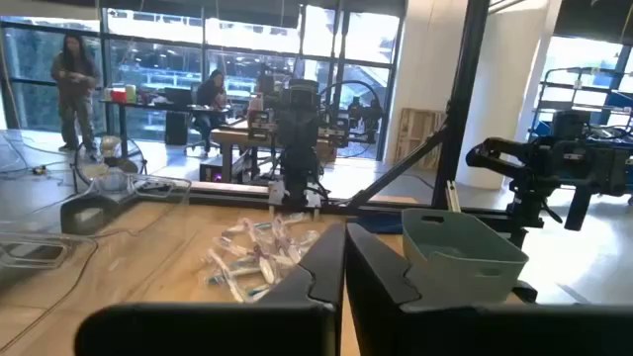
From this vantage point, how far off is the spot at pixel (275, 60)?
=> Depth: 4.49 metres.
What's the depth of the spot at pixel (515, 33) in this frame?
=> Maybe 4.13 metres.
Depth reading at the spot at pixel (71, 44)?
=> Close to 4.18 metres.
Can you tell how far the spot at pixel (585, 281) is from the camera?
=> Its depth is about 2.30 metres.
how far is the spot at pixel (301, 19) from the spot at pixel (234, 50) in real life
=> It comes to 1.01 metres.
